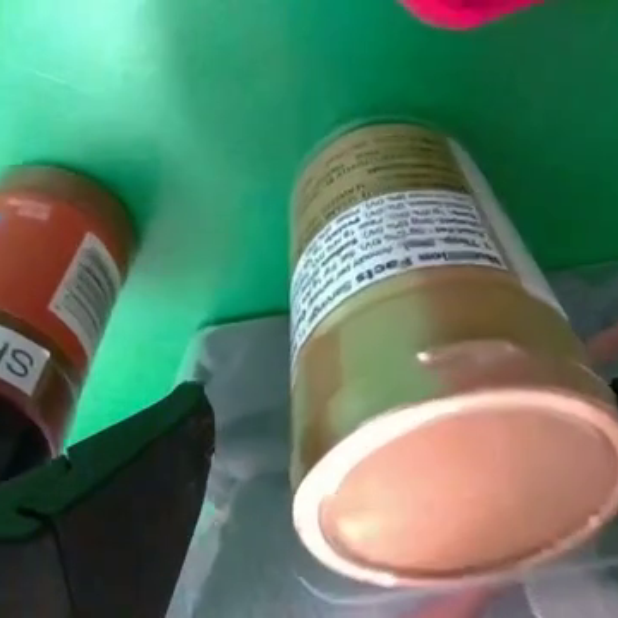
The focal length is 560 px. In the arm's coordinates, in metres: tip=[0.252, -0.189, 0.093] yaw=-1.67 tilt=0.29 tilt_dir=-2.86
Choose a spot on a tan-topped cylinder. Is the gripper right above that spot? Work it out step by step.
Tan-topped cylinder: at (442, 363)
Spot straight below the gripper: (408, 411)
Gap right in the image ≈ 0.000 m
Gap up in the image ≈ 0.027 m
Image right, in the arm's axes = (cos(yaw), sin(yaw)) = (cos(-1.67), sin(-1.67)) = (-0.099, -0.995)
Image up, in the arm's axes = (-sin(yaw), cos(yaw)) = (0.995, -0.099)
Move = gap right · image right + gap up · image up = 0.000 · (-0.099, -0.995) + 0.027 · (0.995, -0.099) = (0.027, -0.003) m
Target = tip + move = (0.252, -0.189) + (0.027, -0.003) = (0.279, -0.192) m
Length of the move = √(0.027² + (-0.003)²) = 0.027 m
Lined up (within 0.02 m)? 0.027 ≥ 0.02, so no
